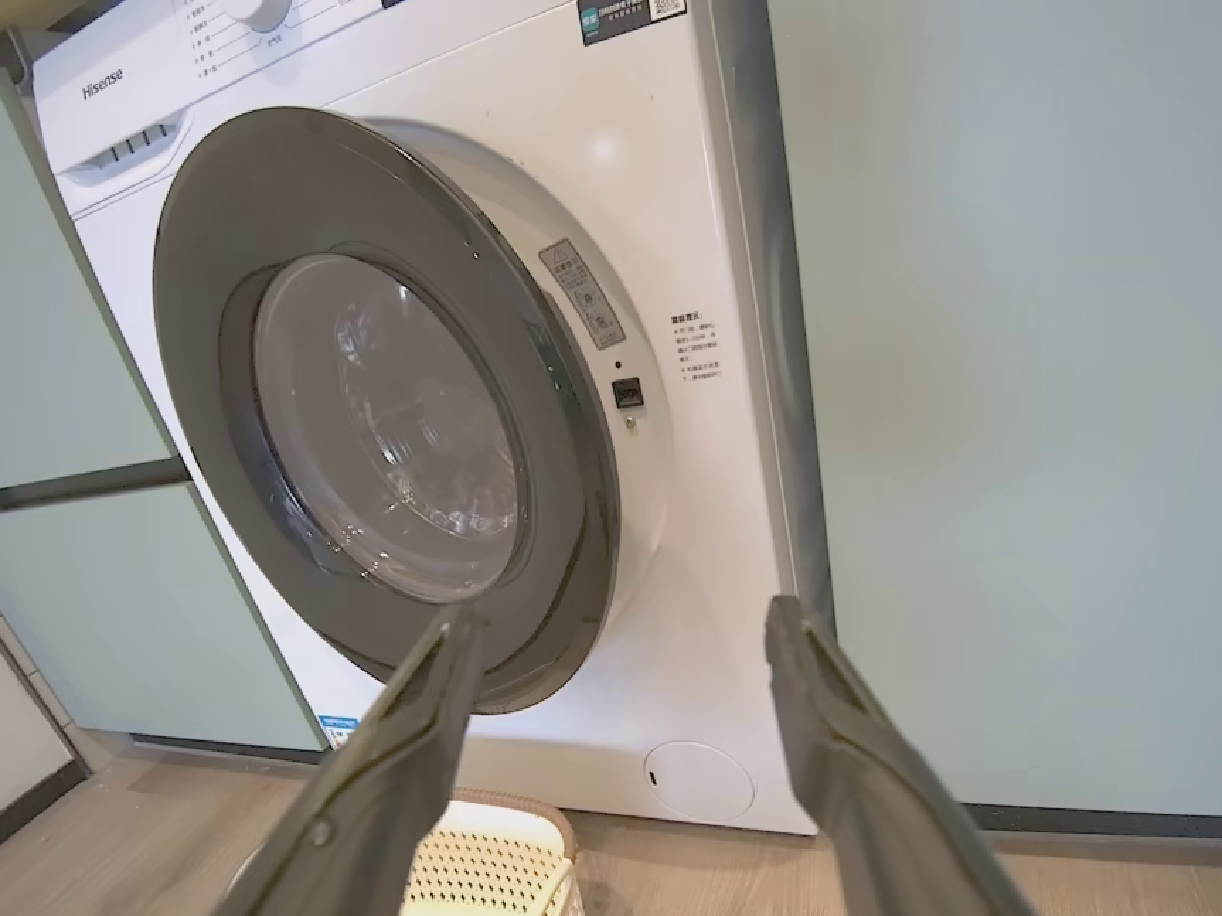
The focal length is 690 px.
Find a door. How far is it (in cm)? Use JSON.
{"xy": [211, 281], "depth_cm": 58.6}
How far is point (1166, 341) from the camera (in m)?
0.413
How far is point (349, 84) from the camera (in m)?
0.489
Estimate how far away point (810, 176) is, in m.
0.430
